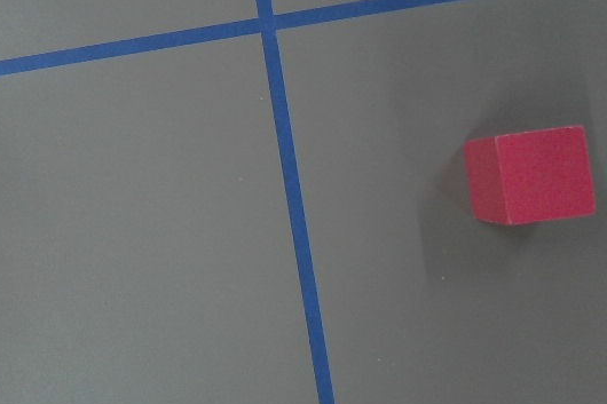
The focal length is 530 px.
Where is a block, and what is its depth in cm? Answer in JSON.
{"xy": [529, 175], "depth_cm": 29.5}
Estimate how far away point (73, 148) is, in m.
0.359
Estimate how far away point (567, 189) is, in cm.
29.3
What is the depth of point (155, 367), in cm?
35.5
